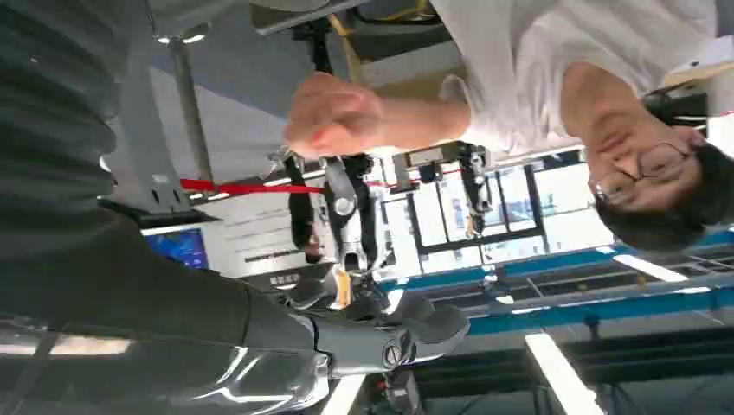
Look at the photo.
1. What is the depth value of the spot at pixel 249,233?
794.7 centimeters
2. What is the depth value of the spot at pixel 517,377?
323.8 centimeters
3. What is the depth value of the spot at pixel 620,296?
390.3 centimeters
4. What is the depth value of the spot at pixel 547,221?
744.2 centimeters
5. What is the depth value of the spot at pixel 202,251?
832.1 centimeters
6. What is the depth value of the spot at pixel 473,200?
405.1 centimeters
